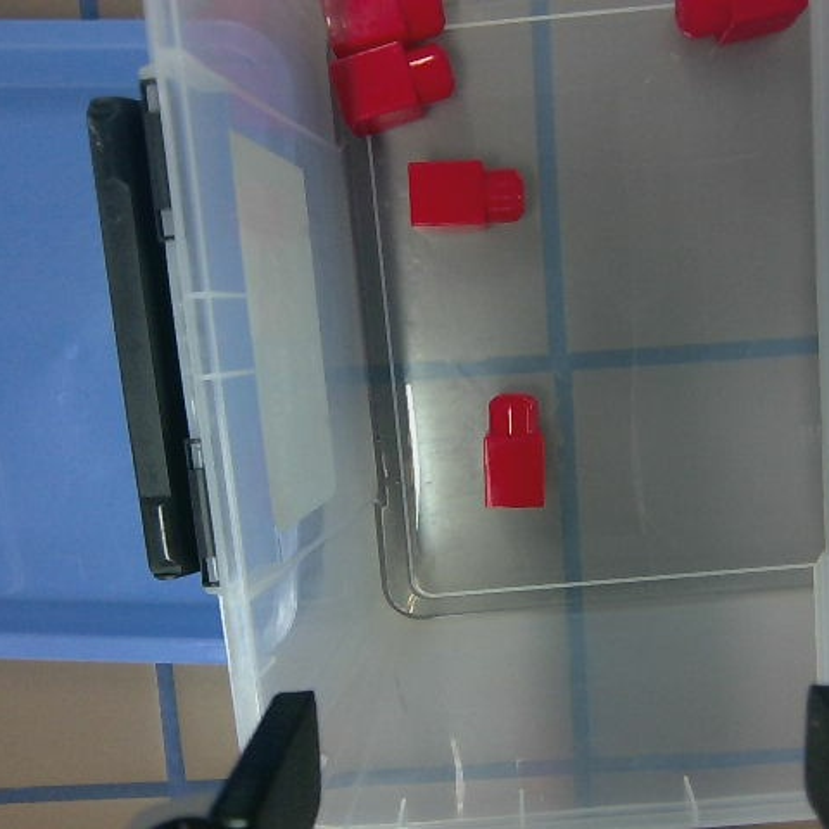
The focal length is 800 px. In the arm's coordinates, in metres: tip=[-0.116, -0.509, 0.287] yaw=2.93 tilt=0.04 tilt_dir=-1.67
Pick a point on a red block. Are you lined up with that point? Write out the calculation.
Red block: at (512, 448)
Going straight down, the gripper lands at: (526, 495)
Offset right in the image ≈ -0.006 m
Offset up in the image ≈ 0.025 m
Image right, in the arm's axes = (cos(yaw), sin(yaw)) = (cos(2.93), sin(2.93)) = (-0.978, 0.210)
Image up, in the arm's axes = (-sin(yaw), cos(yaw)) = (-0.210, -0.978)
Move = offset right × image right + offset up × image up = -0.006 × (-0.978, 0.210) + 0.025 × (-0.210, -0.978) = (0.001, -0.026) m
Target = tip + move = (-0.116, -0.509) + (0.001, -0.026) = (-0.115, -0.535) m
Distance to move = √(0.001² + (-0.026)²) = 0.026 m
Lined up (within 0.02 m)? 0.026 ≥ 0.02, so no
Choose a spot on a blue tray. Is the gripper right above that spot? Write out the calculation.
Blue tray: at (44, 577)
Going straight down, the gripper lands at: (526, 495)
Offset right in the image ≈ -0.278 m
Offset up in the image ≈ -0.050 m
Image right, in the arm's axes = (cos(yaw), sin(yaw)) = (cos(2.93), sin(2.93)) = (-0.978, 0.210)
Image up, in the arm's axes = (-sin(yaw), cos(yaw)) = (-0.210, -0.978)
Move = offset right × image right + offset up × image up = -0.278 × (-0.978, 0.210) + (-0.050) × (-0.210, -0.978) = (0.282, -0.009) m
Target = tip + move = (-0.116, -0.509) + (0.282, -0.009) = (0.166, -0.518) m
Distance to move = √(0.282² + (-0.009)²) = 0.282 m
Lined up (within 0.02 m)? 0.282 ≥ 0.02, so no
